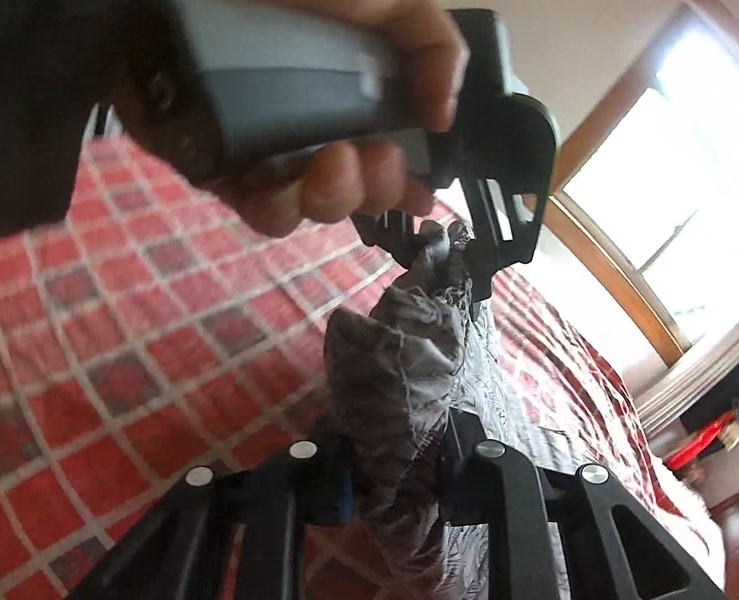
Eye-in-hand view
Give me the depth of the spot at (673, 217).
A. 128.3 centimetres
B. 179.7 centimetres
A

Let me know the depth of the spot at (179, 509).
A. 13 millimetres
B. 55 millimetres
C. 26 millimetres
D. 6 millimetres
B

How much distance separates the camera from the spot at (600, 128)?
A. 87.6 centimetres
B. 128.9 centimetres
B

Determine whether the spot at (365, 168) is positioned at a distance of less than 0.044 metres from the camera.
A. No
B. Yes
A

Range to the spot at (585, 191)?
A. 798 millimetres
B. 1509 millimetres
B

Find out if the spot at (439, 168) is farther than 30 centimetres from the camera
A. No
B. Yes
A

